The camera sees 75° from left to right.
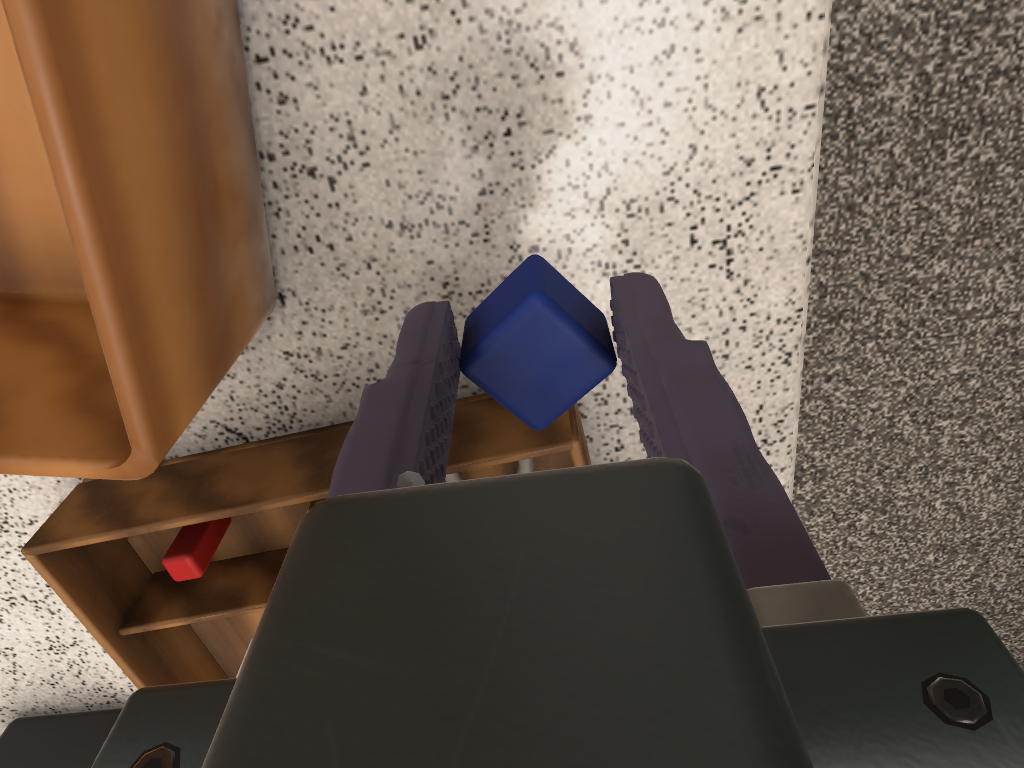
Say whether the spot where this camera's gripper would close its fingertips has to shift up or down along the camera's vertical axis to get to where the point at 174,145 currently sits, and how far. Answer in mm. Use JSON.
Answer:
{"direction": "up", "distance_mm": 53}

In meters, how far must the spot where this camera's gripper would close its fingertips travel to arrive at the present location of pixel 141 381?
0.110

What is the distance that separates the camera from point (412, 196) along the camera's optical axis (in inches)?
10.85

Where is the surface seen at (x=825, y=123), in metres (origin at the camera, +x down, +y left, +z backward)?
(-0.412, -0.496, -1.062)

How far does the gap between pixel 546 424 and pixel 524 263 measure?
0.040 meters

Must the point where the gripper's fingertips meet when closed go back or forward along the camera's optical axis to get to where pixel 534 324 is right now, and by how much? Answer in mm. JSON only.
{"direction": "back", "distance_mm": 19}

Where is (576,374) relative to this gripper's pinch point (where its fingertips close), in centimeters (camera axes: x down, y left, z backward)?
(1.4, -1.0, 1.2)

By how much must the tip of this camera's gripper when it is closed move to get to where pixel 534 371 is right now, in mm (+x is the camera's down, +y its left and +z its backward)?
(14, 0, 13)

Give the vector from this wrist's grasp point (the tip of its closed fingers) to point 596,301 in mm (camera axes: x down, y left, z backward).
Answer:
(-20, -32, -131)

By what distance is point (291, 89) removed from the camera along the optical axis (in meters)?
0.255

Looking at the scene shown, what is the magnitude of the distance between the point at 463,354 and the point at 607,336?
0.035 m

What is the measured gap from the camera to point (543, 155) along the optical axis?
267 mm

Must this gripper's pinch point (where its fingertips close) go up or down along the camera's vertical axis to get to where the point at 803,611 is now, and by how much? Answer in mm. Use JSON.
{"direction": "down", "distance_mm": 41}

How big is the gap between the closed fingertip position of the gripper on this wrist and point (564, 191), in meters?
0.124

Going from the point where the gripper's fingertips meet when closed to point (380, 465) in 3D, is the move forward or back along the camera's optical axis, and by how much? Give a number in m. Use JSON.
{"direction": "back", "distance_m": 0.059}

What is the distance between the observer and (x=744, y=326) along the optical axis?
1.001ft

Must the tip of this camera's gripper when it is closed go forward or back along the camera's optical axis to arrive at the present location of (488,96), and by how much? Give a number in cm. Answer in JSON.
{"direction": "forward", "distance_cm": 8.8}

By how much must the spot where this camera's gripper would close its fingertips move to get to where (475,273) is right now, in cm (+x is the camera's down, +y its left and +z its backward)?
(-3.2, 2.1, -12.5)

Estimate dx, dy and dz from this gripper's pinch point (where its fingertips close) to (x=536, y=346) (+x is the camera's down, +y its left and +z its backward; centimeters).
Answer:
(0.8, 0.0, 1.6)
